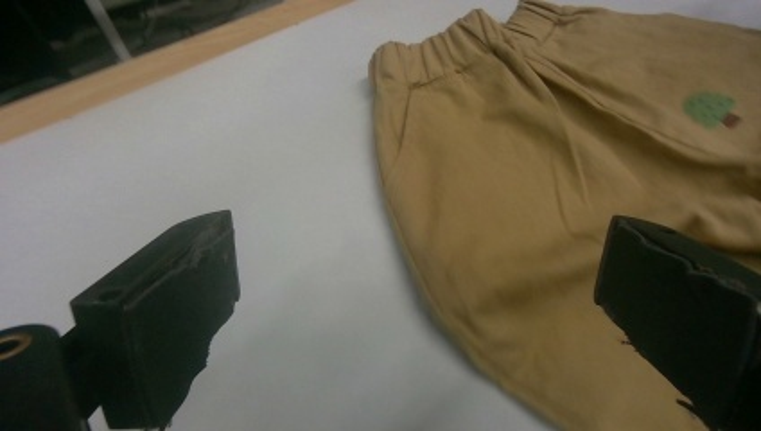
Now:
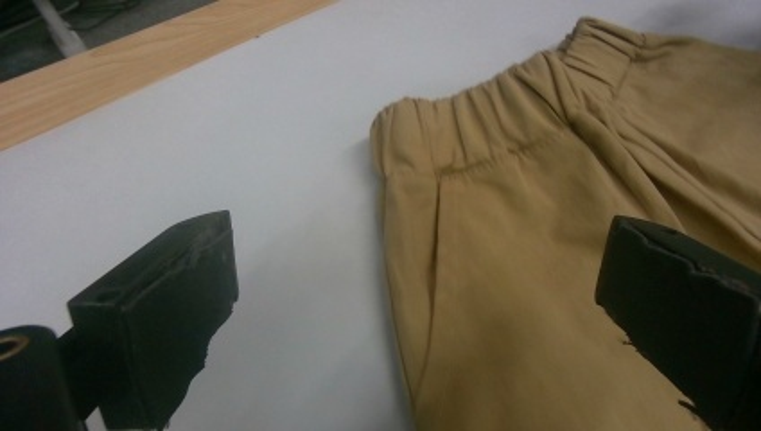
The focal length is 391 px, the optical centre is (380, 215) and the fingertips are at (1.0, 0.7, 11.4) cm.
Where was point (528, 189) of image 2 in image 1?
[466, 91]
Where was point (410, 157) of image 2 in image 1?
[391, 73]
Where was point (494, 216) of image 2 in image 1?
[444, 106]
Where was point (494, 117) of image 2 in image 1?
[446, 51]
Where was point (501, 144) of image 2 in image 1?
[450, 67]
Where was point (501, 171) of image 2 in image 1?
[450, 82]
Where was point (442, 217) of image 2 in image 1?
[410, 106]
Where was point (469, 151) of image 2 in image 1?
[430, 72]
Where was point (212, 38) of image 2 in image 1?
[265, 30]
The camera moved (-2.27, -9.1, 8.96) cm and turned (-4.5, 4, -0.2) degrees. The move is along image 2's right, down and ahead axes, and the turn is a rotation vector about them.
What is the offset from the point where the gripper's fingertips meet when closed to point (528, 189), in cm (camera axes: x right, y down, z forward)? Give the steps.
Same point in image 1: (466, 91)
Lens distortion: small
With the camera's turn undone = (466, 91) rotated by (4.5, -4, 0.2) degrees = (440, 58)
Parallax in y = 58 - 189 = -131 px
Pixels from centre = 58 - 215 = -157 px
Depth = (focal length × move down - pixels from centre × move ahead) / parallax = (391 × (-9.1) - (-157) × 8.96) / (-131) = (-3558.1 - (-1406.72)) / (-131) = -2151.38 / (-131) = 16.4 cm
Right of the camera = (x - centre x) × depth / focal length = (528 - 380) × 16.4 / 391 = 6.2 cm
Down from the camera = (y - centre y) × depth / focal length = (189 - 215) × 16.4 / 391 = -1.1 cm
From the fingertips = (right, down, depth) - fingertips = (6.2, -1.1, 16.4) - (1.0, 0.7, 11.4) = (5.2, -1.8, 5.0) cm
Between the fingers? no
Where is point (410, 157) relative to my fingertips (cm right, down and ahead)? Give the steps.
Same point in image 1: (391, 73)
Lens distortion: small
With the camera's turn undone = (391, 73) rotated by (4.5, -4, 0.2) degrees = (364, 37)
Parallax in y = 37 - 157 = -120 px
Pixels from centre = 37 - 215 = -178 px
Depth = (focal length × move down - pixels from centre × move ahead) / parallax = (391 × (-9.1) - (-178) × 8.96) / (-120) = (-3558.1 - (-1594.88)) / (-120) = -1963.22 / (-120) = 16.4 cm
Right of the camera = (x - centre x) × depth / focal length = (410 - 380) × 16.4 / 391 = 1.3 cm
Down from the camera = (y - centre y) × depth / focal length = (157 - 215) × 16.4 / 391 = -2.4 cm
From the fingertips = (right, down, depth) - fingertips = (1.3, -2.4, 16.4) - (1.0, 0.7, 11.4) = (0.3, -3.1, 5.0) cm
Between the fingers? no
